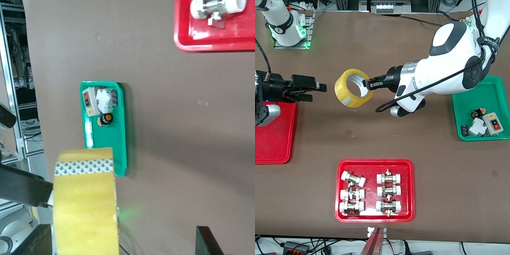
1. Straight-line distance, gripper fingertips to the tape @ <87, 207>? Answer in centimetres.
The gap between the jaw tips and the tape @ <87, 207> is about 5.2 cm.
